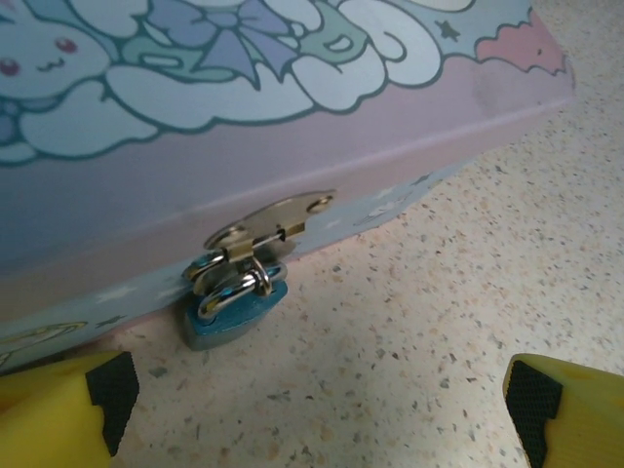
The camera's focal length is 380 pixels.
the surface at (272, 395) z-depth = 109 mm
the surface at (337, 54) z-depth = 64 mm
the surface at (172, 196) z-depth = 48 mm
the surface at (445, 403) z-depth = 128 mm
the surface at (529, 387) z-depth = 83 mm
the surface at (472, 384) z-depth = 135 mm
